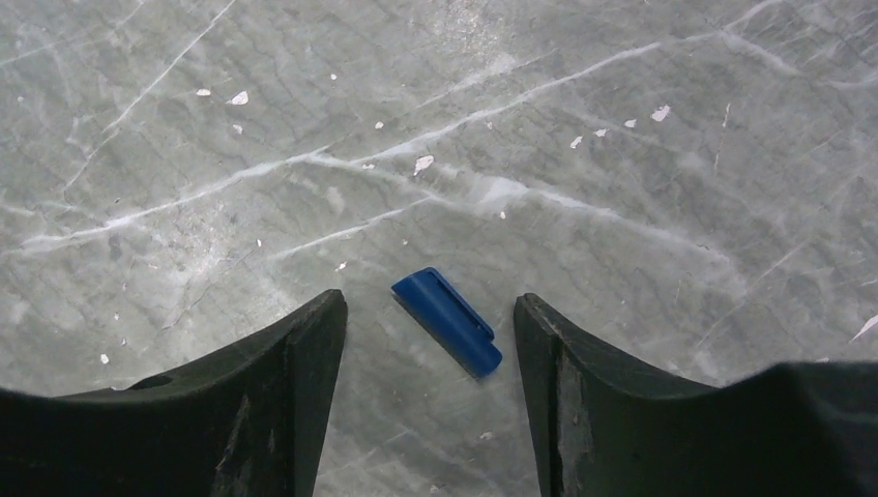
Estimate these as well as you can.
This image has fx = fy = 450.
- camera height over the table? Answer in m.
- It's 0.153 m up.
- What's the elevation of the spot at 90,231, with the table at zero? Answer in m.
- It's 0.000 m up.
